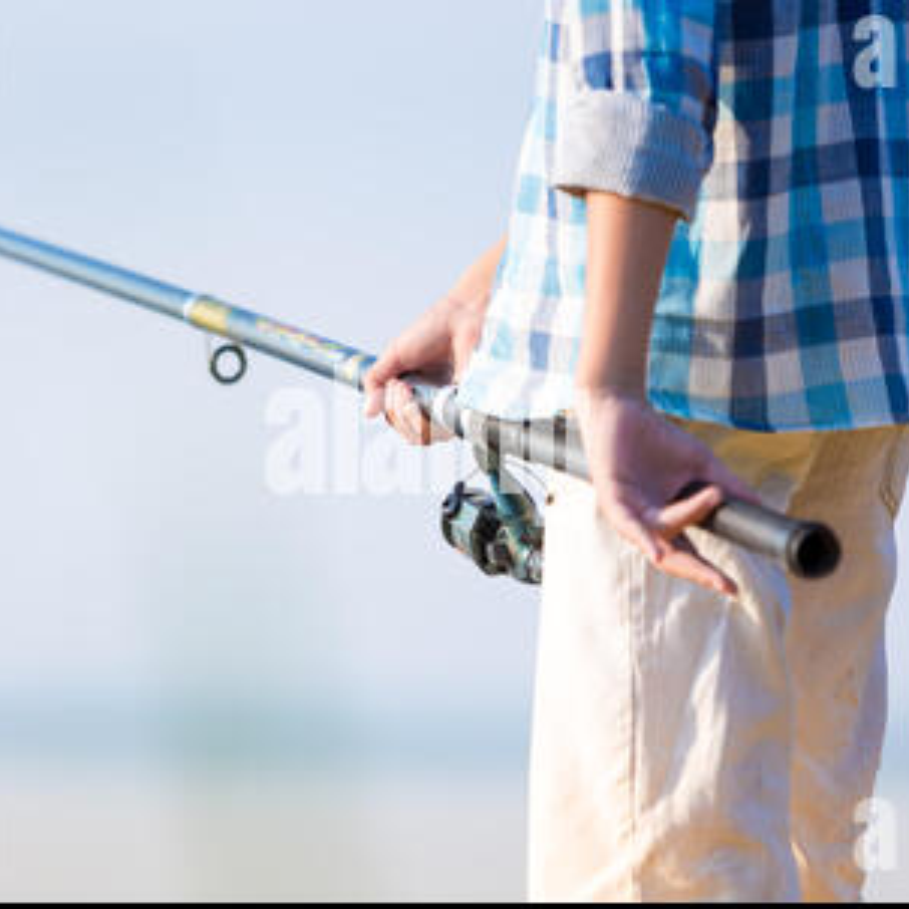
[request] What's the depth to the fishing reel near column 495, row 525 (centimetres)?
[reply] 203.1
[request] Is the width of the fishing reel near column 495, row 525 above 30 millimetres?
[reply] Yes.
